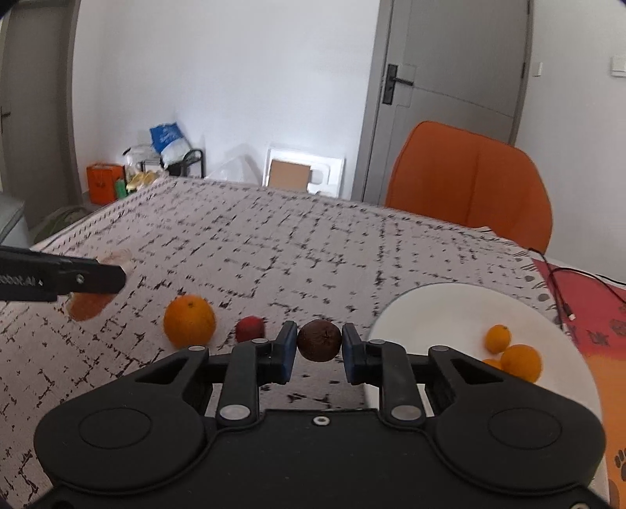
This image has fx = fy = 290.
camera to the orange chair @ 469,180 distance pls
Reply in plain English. The estimated depth of the orange chair @ 469,180 from the camera is 67 centimeters.
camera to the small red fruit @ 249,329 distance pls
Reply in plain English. The estimated depth of the small red fruit @ 249,329 from the camera is 20 centimeters.
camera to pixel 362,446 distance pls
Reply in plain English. The estimated depth of pixel 362,446 from the camera is 5 centimeters.
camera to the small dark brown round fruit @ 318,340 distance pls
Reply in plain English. The estimated depth of the small dark brown round fruit @ 318,340 from the camera is 12 centimeters.
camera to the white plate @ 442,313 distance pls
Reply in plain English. The estimated depth of the white plate @ 442,313 from the camera is 23 centimeters.
